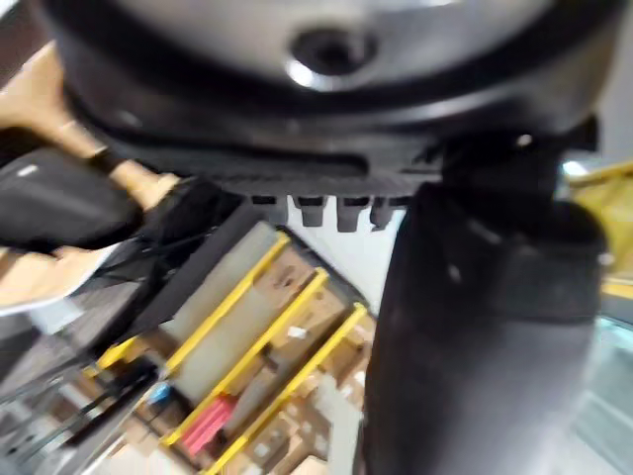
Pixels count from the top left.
Roughly how far is pixel (454, 51) from pixel (419, 177) in the actual scene?
Answer: 2.3 cm
Nearer to camera: pixel (82, 208), or pixel (419, 177)?
Answer: pixel (419, 177)
Work out how far pixel (315, 74) is from the camera's viewpoint.
Answer: 4.9 cm
What is the Euclidean distance between pixel (315, 74) and pixel (587, 139)?
Answer: 4.9 cm
Q: distance between pixel (82, 208) and pixel (453, 383)?
Answer: 58.8 cm
What is the depth value of pixel (587, 139)?
Answer: 5.2 cm
Along the viewing direction, how far away is pixel (526, 268)?
Answer: 4.5 cm
